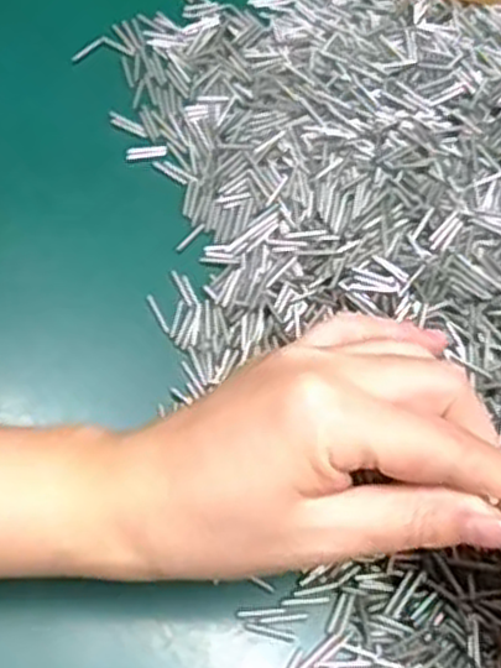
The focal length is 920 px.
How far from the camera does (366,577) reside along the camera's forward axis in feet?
1.101

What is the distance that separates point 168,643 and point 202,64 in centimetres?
24.6

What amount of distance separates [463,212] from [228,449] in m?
0.175

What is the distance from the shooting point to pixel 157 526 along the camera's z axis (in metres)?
0.270

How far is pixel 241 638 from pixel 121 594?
0.144 feet

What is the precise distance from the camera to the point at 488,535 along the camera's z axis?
0.885 ft

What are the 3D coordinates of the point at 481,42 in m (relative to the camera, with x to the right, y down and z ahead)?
(0.109, -0.136, 0.422)

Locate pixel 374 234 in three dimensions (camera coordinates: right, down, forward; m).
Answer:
(0.050, -0.041, 0.374)

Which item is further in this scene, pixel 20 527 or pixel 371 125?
pixel 371 125

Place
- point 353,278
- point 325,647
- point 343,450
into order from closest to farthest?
point 343,450 < point 325,647 < point 353,278

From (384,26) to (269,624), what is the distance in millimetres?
268

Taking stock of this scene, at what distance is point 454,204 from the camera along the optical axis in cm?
38.6

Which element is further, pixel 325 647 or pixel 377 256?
pixel 377 256

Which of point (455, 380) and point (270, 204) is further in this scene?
point (270, 204)

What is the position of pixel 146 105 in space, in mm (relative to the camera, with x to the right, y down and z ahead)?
(-47, -102, 404)

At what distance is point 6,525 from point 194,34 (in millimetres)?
248

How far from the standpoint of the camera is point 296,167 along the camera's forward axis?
392mm

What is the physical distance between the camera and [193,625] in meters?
0.328

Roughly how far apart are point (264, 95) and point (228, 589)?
211 millimetres

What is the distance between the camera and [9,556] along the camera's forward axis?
0.918ft

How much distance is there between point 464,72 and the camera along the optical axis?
0.411 m

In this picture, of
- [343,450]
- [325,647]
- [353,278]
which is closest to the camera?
[343,450]

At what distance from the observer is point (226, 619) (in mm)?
330
